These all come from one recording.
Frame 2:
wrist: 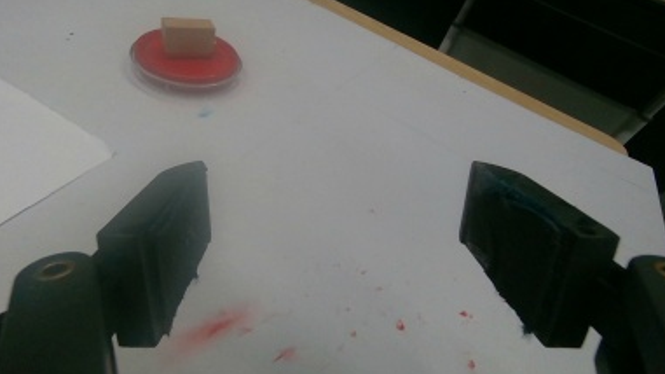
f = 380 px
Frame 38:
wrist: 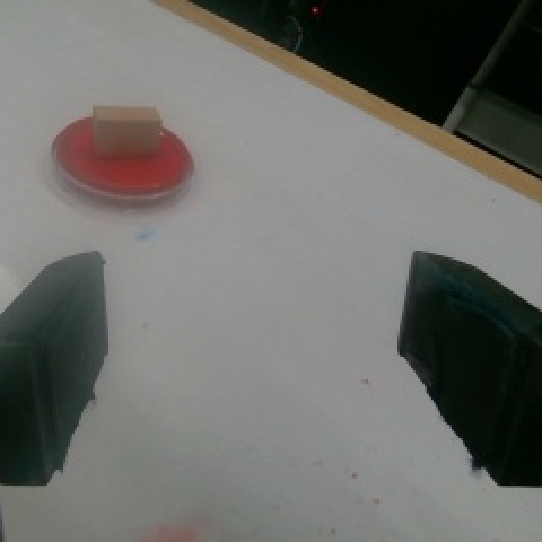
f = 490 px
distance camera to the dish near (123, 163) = 0.270 meters
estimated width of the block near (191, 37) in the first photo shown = 0.036 meters
